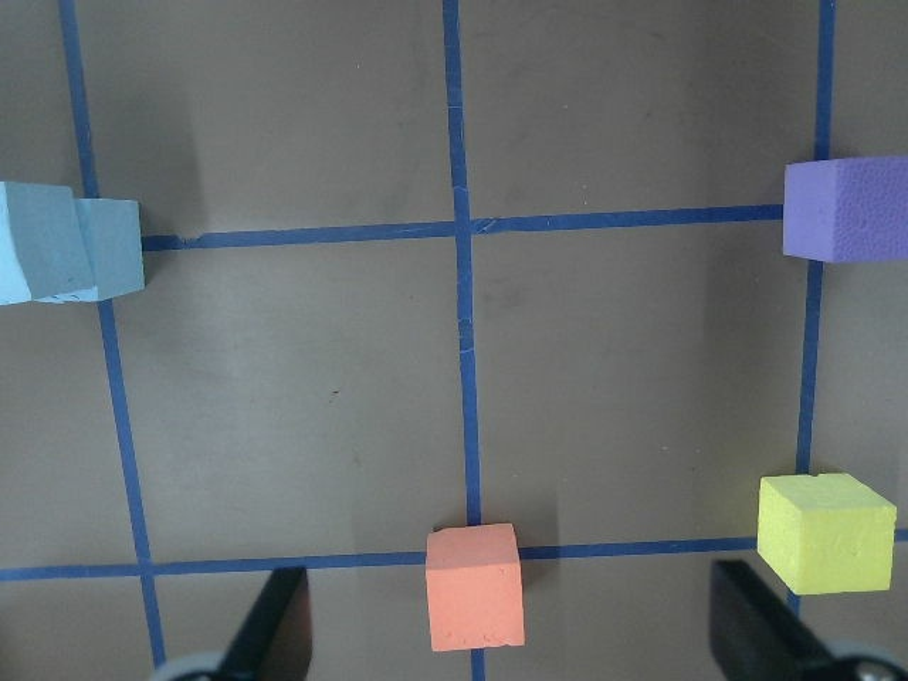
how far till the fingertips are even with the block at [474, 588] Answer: Approximately 25 cm.
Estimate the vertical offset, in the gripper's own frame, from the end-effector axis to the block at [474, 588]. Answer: 13 cm down.
